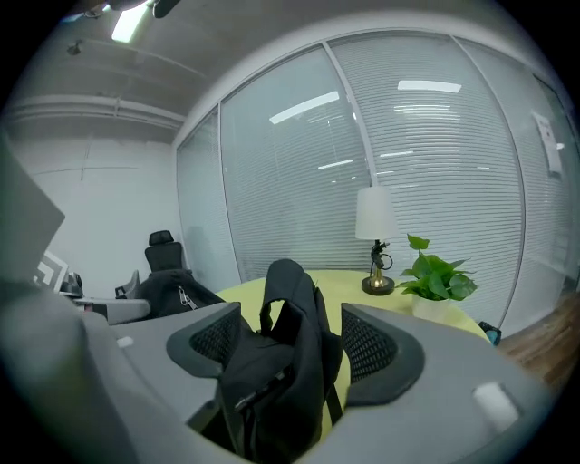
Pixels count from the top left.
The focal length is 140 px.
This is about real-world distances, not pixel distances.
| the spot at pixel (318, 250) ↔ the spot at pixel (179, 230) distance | 1930 millimeters |
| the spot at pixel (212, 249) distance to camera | 1311 millimeters |
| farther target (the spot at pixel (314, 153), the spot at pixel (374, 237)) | the spot at pixel (314, 153) |
